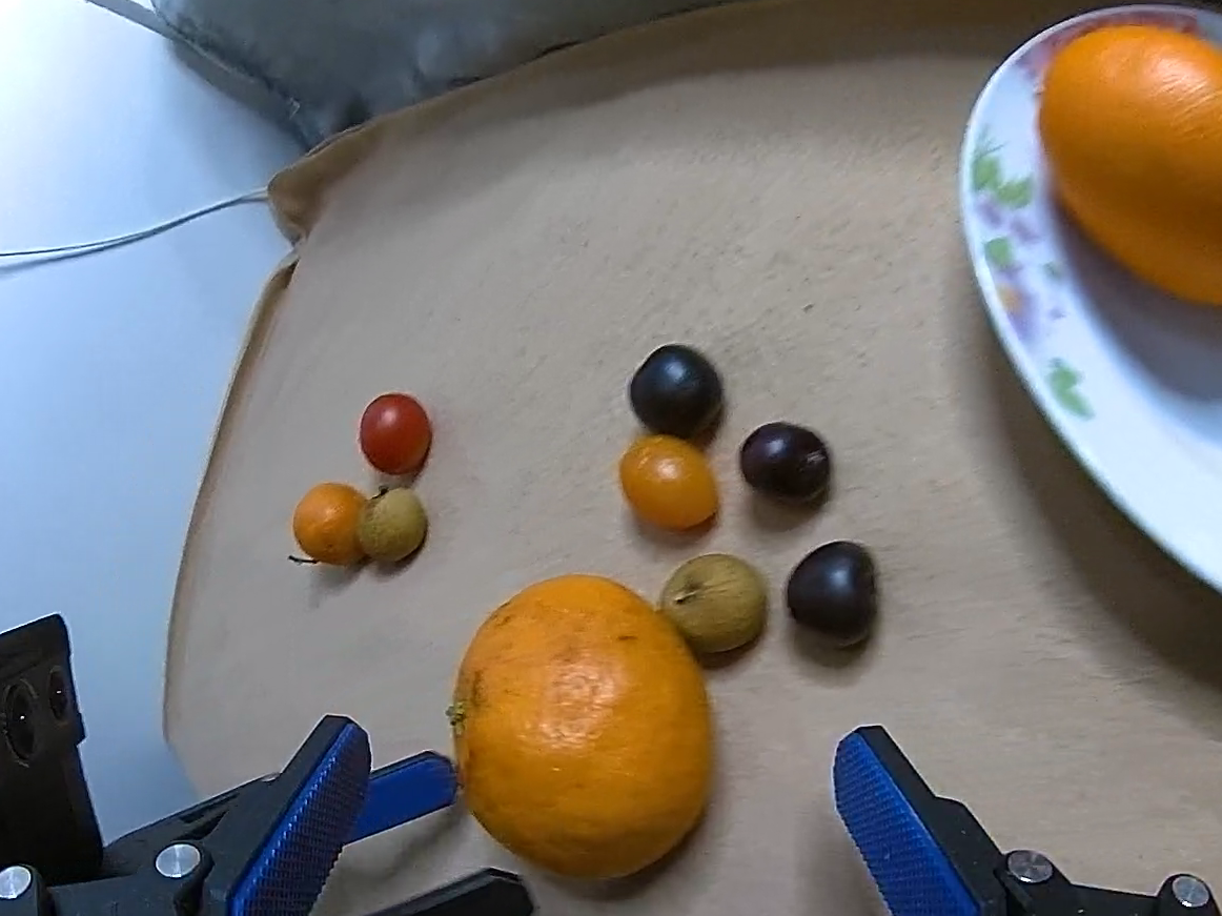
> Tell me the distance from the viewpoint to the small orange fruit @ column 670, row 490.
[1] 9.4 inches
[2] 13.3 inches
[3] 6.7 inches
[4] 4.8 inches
3
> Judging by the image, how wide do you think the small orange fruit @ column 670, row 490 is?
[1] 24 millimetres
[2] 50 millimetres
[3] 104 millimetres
1
